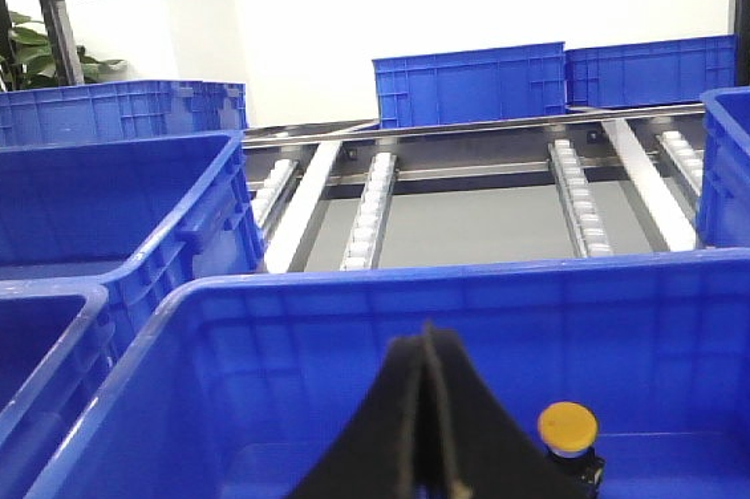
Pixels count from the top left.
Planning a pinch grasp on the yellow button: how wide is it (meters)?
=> 0.038 meters
